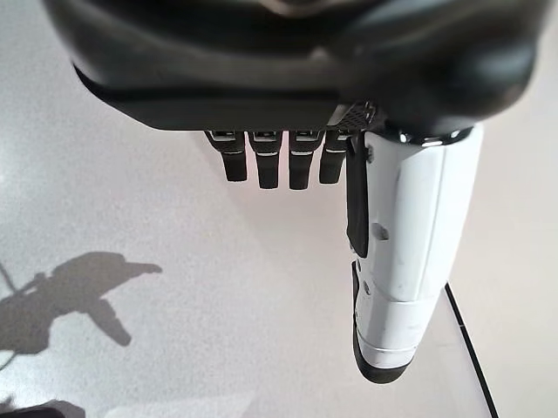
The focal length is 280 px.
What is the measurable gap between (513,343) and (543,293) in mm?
248

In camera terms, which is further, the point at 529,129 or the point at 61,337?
the point at 529,129

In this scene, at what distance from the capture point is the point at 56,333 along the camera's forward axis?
453mm

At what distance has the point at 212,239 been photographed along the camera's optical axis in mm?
732

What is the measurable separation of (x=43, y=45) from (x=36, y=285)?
545 mm

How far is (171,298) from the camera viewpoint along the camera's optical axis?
0.600 meters

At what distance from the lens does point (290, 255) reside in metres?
0.902

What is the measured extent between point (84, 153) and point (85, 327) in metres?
0.349

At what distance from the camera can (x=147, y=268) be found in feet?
1.938

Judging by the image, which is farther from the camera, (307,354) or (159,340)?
(307,354)

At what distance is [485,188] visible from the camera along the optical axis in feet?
4.516

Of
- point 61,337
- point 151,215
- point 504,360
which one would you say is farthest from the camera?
point 504,360

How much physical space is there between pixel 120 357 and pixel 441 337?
4.313ft

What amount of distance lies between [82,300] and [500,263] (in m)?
1.554

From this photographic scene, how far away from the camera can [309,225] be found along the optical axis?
1036 mm

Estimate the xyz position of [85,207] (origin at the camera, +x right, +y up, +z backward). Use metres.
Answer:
(-0.397, -0.004, -0.557)

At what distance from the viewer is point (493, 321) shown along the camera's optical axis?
1.277 m

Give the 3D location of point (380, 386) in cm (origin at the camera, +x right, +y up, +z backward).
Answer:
(29.5, -57.8, -90.9)

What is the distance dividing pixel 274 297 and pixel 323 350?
216mm

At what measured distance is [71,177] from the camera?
1.846 ft

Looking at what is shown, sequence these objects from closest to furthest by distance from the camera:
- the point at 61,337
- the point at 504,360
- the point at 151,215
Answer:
the point at 61,337
the point at 151,215
the point at 504,360

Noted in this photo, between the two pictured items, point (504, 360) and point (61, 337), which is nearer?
point (61, 337)

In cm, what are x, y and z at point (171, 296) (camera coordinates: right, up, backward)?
(-24.6, -19.3, -60.1)
